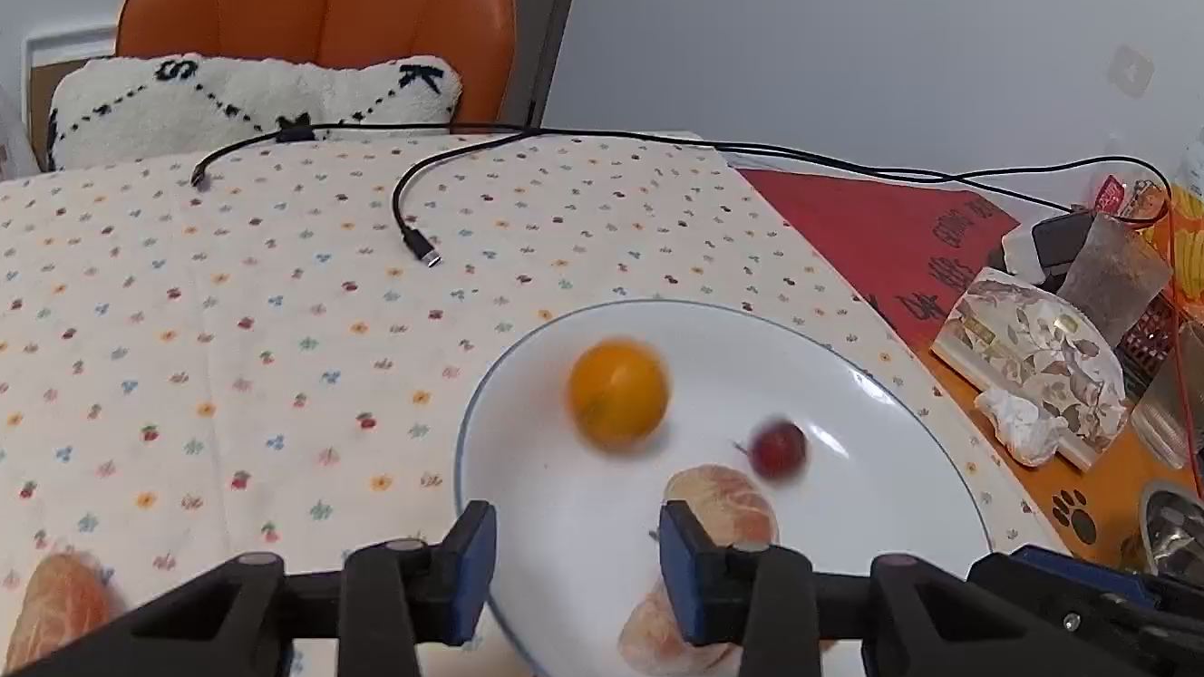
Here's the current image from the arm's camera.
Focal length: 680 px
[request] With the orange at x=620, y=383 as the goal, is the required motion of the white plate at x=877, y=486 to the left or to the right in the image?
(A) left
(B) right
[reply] (A)
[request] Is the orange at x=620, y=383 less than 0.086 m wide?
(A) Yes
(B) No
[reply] (A)
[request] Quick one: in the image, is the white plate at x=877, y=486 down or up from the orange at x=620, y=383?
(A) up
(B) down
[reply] (B)
